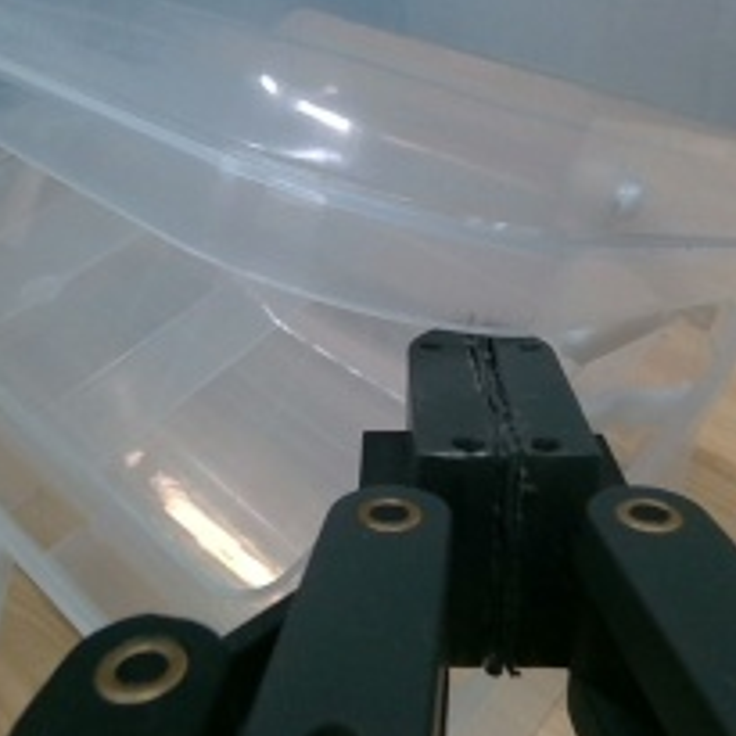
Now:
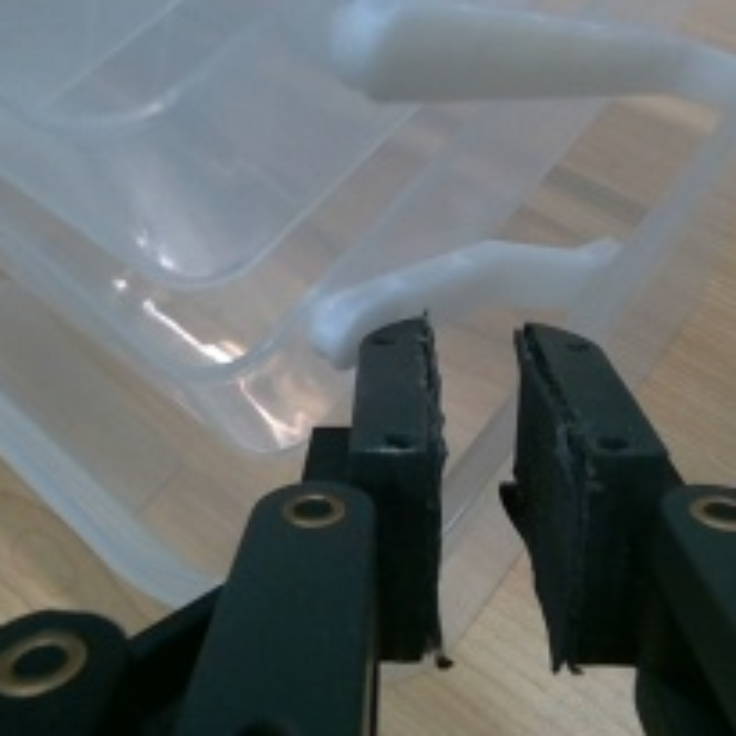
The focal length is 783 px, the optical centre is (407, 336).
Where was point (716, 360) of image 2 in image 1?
hidden
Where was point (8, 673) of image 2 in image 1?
on the gripper
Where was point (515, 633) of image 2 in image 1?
out of view
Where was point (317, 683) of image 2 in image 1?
on the gripper
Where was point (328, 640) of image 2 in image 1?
on the gripper
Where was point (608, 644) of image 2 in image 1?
on the gripper
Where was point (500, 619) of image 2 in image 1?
out of view
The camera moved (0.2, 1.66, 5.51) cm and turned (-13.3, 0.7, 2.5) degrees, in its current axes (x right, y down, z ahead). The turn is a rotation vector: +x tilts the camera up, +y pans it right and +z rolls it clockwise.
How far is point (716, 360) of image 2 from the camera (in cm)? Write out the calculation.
Match in image 1: hidden, so can't triangulate
Depth by eye ≈ 22.8 cm
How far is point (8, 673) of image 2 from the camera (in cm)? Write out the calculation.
Match in image 1: it moves with the camera, so can't triangulate
Depth by eye ≈ 5.5 cm
